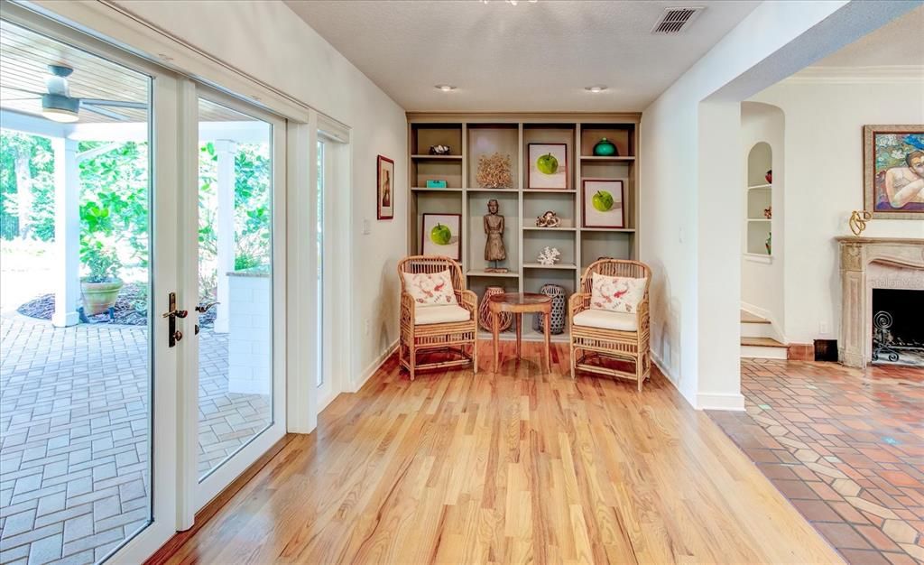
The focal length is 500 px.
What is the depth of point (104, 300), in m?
1.729
